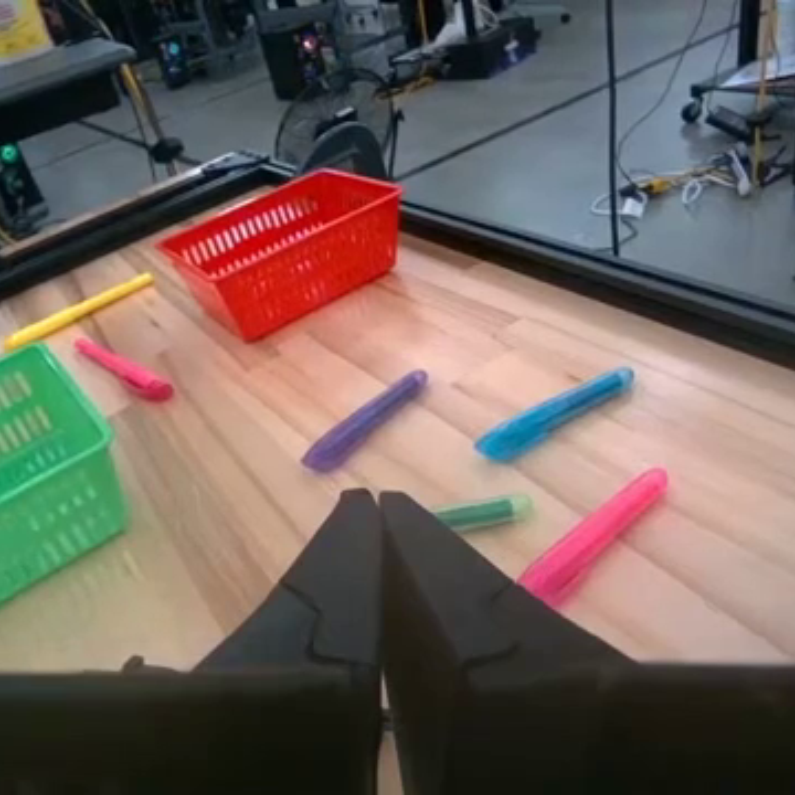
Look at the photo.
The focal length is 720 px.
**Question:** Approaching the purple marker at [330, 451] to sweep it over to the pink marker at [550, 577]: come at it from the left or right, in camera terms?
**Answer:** left

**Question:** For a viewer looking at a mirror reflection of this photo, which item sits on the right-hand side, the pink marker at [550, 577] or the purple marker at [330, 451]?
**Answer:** the purple marker

